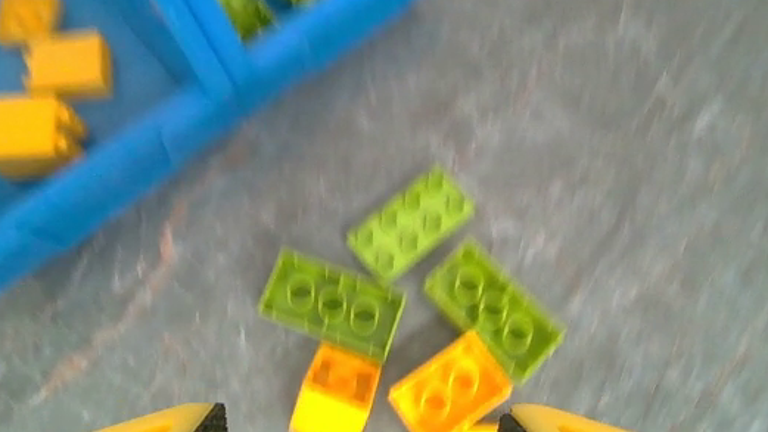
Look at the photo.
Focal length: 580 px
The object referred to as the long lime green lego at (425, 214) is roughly 65 millimetres long.
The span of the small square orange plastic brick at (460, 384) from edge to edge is 34 millimetres.
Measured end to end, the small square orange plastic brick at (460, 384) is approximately 51 millimetres.
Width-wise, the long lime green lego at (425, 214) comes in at 34 millimetres.
